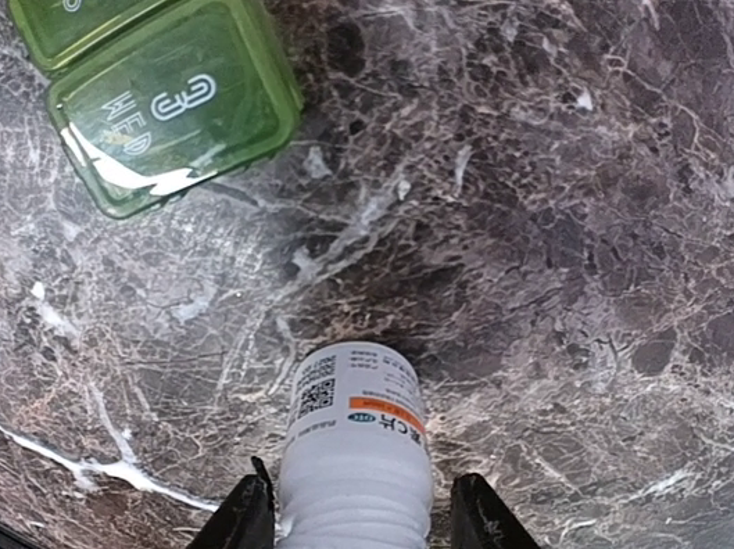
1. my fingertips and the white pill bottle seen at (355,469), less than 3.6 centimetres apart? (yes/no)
Yes
